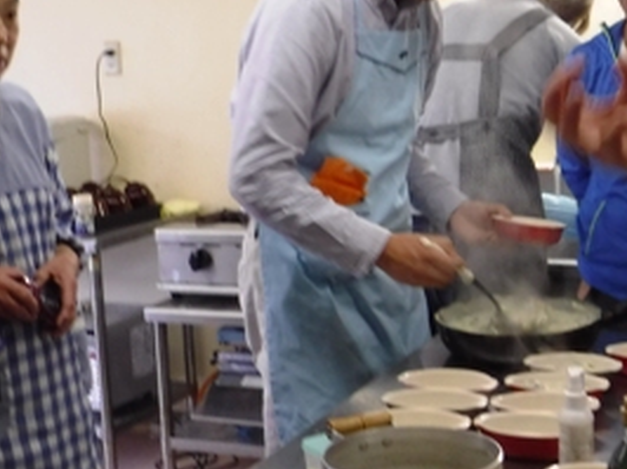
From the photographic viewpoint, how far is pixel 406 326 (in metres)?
2.08

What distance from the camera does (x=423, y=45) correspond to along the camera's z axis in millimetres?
2144

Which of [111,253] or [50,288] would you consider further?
[111,253]

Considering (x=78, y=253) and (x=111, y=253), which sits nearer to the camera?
(x=78, y=253)

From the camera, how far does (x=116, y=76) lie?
435 cm

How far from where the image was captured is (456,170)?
9.38 ft

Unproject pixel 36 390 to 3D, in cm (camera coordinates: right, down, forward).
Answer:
(-45, 25, 187)

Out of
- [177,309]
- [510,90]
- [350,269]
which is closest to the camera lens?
[350,269]

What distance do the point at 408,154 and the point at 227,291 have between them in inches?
63.4

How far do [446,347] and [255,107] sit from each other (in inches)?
20.8

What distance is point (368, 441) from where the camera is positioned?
4.44 feet

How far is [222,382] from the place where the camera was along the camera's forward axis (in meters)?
3.82

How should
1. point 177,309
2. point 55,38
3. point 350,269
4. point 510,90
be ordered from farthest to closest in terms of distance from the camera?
1. point 55,38
2. point 177,309
3. point 510,90
4. point 350,269

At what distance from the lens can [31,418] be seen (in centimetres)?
186

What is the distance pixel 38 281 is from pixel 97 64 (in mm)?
2627

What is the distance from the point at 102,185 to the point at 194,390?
885 millimetres

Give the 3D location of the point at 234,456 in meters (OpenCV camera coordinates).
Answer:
(-0.27, 0.77, 3.97)

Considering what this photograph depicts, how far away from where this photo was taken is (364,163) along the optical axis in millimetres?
2030

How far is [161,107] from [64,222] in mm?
2228

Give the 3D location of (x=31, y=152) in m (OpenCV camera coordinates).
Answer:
(-0.49, -0.15, 1.98)

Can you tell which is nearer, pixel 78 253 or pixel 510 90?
pixel 78 253

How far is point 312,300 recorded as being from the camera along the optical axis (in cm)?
199

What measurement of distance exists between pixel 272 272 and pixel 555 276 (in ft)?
3.20
